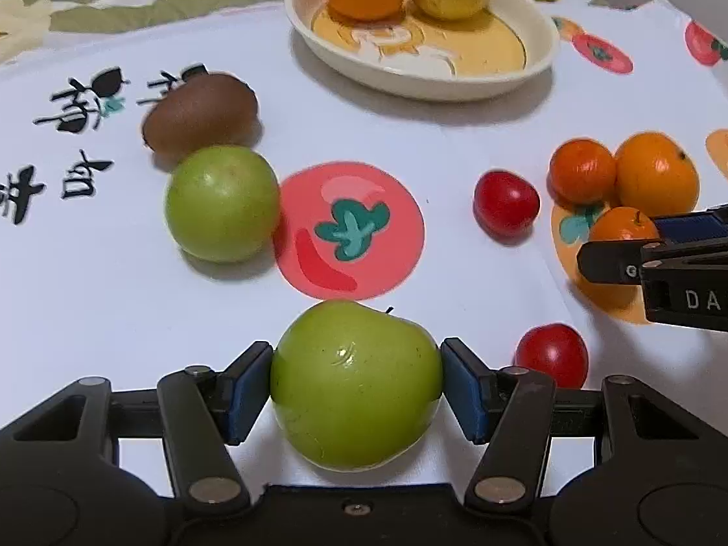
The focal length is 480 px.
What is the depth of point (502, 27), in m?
0.353
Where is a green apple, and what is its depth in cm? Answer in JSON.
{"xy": [355, 375], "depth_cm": 12.2}
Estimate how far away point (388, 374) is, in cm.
12.4
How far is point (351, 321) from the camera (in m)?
0.132
